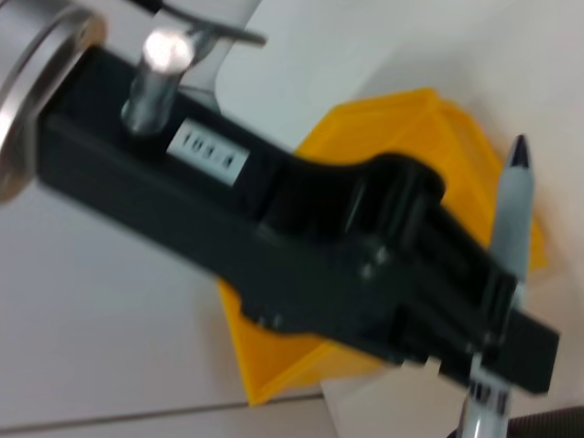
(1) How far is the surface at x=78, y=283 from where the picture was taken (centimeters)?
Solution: about 51.1 centimeters
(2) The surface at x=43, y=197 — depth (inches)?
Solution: about 21.4 inches
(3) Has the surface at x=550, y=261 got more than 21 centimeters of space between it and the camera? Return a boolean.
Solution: true
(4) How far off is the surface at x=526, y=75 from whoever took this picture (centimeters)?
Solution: about 45.4 centimeters
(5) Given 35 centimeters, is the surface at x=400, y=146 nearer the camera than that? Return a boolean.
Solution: false
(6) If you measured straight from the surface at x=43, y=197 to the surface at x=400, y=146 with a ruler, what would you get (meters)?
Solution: about 0.302 meters
